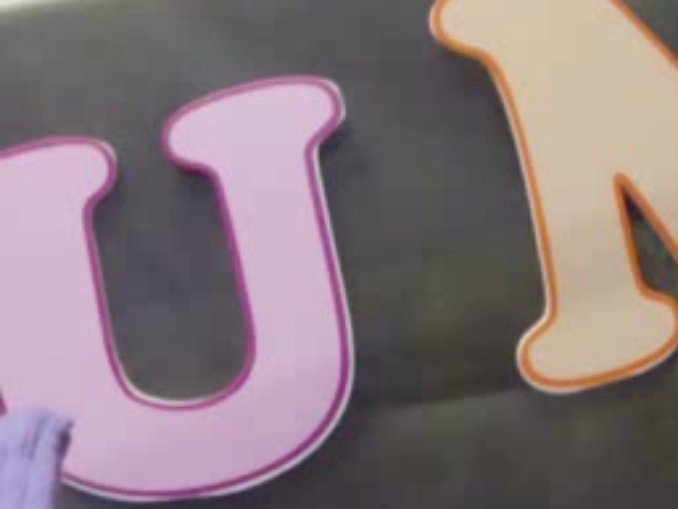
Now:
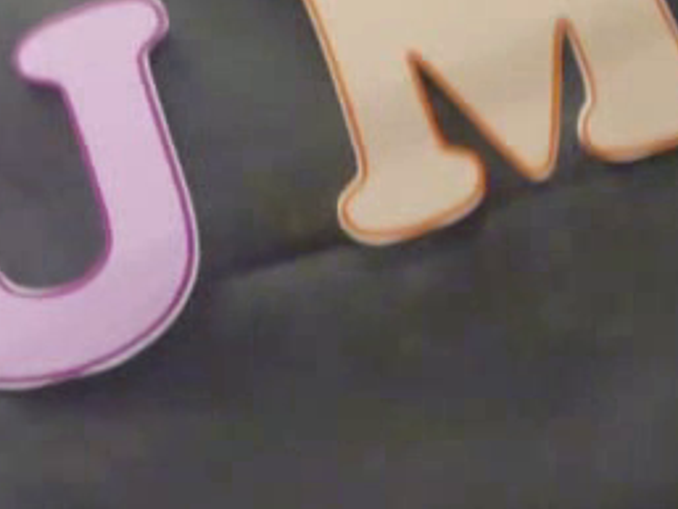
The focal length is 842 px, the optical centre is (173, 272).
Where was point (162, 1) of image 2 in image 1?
[339, 87]
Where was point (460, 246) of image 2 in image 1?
[640, 395]
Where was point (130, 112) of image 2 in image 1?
[291, 210]
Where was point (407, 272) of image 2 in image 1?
[578, 419]
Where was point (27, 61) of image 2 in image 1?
[179, 141]
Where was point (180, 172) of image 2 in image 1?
[341, 285]
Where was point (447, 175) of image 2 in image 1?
[642, 321]
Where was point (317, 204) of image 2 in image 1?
[495, 341]
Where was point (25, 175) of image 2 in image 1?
[163, 269]
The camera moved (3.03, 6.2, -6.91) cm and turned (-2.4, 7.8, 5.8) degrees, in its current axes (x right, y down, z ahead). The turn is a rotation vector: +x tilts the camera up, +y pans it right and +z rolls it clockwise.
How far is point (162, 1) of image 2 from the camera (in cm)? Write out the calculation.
Same point in image 1: (339, 87)
Lens distortion: too large to triangulate
Depth by eye ≈ 60.5 cm
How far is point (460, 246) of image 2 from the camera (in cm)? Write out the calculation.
Same point in image 1: (640, 395)
Lens distortion: too large to triangulate
Depth by eye ≈ 58.0 cm
